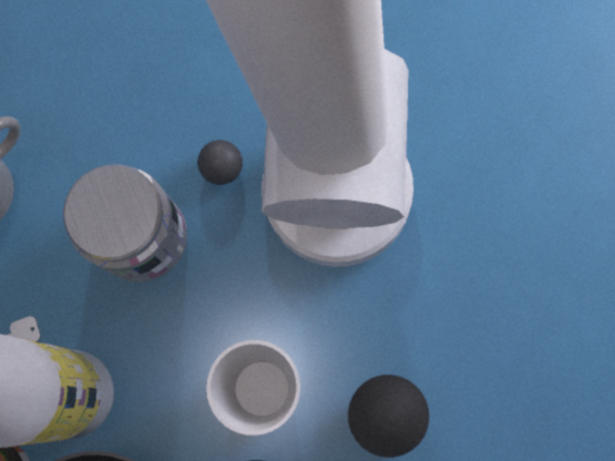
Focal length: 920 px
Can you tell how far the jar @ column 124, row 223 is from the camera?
About 0.706 m.
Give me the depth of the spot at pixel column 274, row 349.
About 0.718 m.
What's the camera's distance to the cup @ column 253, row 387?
About 0.784 m.
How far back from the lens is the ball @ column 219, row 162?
About 0.786 m.
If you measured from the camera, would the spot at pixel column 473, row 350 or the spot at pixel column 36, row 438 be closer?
The spot at pixel column 36, row 438.
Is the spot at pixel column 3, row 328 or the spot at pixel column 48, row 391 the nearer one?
The spot at pixel column 48, row 391.
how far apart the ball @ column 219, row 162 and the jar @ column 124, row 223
About 0.116 m.
